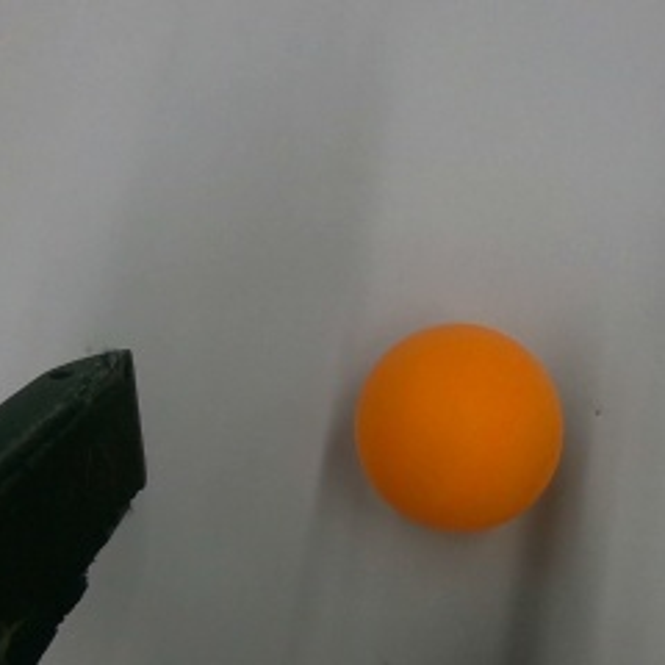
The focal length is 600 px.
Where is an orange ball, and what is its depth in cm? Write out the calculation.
Position in the image: (458, 425)
Endpoints: (356, 428), (563, 428)
Size in the image = 563 - 356 = 207 px
Physical size ~ 3.9 cm
Depth = focal length * physical size / size in the image = 600 * 3.9 / 207 = 11.3 cm
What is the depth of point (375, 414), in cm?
11.4
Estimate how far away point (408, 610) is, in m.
0.137
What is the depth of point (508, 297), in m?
0.145
